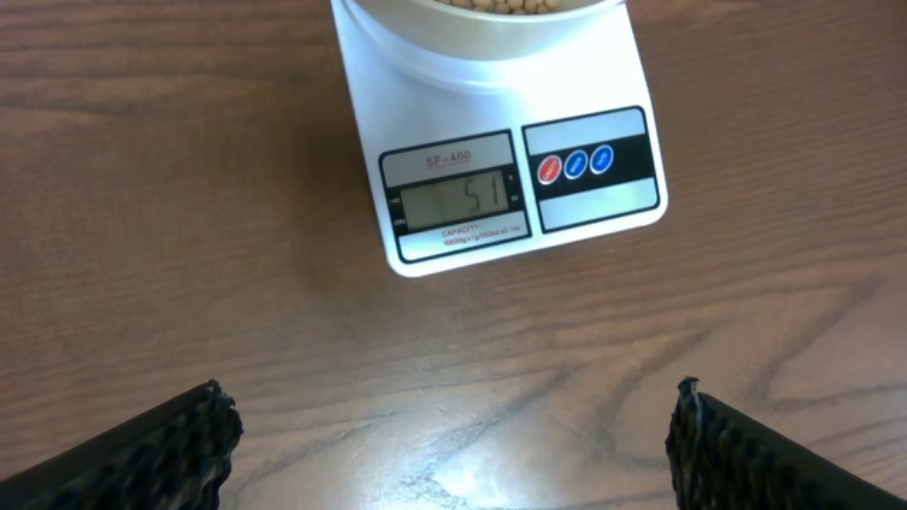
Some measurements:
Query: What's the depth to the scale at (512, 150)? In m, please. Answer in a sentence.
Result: The camera is separated from the scale at (512, 150) by 0.230 m.
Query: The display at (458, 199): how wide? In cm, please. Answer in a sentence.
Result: The display at (458, 199) has a width of 1.9 cm.
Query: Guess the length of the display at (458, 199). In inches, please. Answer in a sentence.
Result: In real life, the display at (458, 199) is about 2.0 in long.
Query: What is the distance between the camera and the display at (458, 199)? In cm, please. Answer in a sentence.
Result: The display at (458, 199) has a depth from the camera of 22.6 cm.
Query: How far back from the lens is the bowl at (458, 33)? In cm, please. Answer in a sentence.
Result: The camera is separated from the bowl at (458, 33) by 16.4 cm.
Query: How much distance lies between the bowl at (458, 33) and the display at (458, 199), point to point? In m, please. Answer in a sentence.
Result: distance from the bowl at (458, 33) to the display at (458, 199) is roughly 0.081 m
